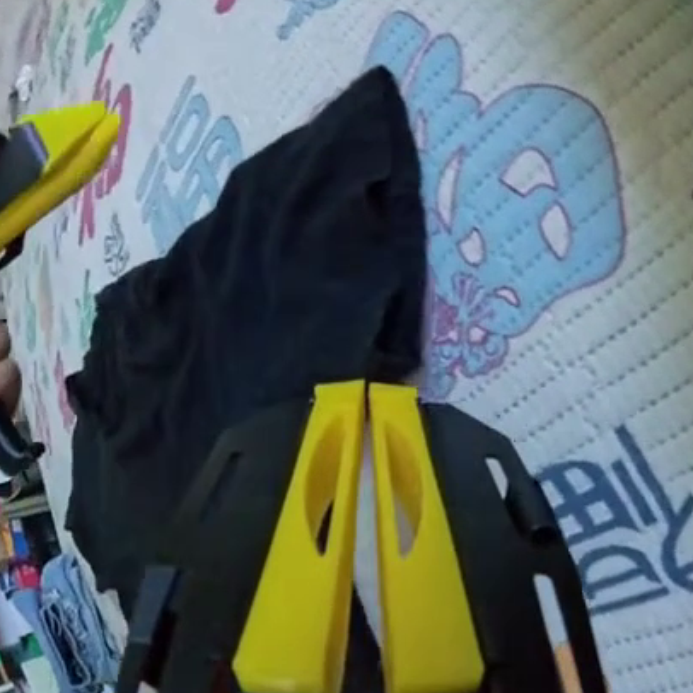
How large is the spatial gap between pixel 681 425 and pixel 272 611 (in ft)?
0.489

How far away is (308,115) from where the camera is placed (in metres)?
0.255

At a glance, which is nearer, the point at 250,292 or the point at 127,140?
the point at 250,292

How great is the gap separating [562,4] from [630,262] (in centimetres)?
11.2

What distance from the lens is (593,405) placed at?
0.162 m

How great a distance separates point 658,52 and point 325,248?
6.74 inches

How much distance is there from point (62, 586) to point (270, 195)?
931 mm

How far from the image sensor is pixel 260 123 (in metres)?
0.285

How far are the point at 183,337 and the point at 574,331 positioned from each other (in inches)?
10.93

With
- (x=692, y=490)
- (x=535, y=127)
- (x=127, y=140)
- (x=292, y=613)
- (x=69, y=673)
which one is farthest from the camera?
(x=69, y=673)

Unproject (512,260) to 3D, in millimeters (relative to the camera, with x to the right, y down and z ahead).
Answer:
(65, -35, 182)

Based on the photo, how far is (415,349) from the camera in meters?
0.214

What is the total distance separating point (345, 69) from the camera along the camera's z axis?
23.5cm

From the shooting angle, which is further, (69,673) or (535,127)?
(69,673)

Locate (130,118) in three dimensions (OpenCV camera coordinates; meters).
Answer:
(-0.216, -0.232, 0.433)

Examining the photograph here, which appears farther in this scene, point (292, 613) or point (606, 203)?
point (606, 203)

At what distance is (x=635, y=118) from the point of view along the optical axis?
14.6 cm

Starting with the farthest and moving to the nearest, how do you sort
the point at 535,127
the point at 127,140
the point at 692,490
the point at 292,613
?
the point at 127,140 → the point at 535,127 → the point at 692,490 → the point at 292,613

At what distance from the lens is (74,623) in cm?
75.5

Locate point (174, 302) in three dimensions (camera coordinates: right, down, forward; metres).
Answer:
(-0.130, -0.035, 0.354)

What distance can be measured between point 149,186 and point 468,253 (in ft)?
1.049

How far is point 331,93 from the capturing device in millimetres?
242

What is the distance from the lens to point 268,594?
66 mm
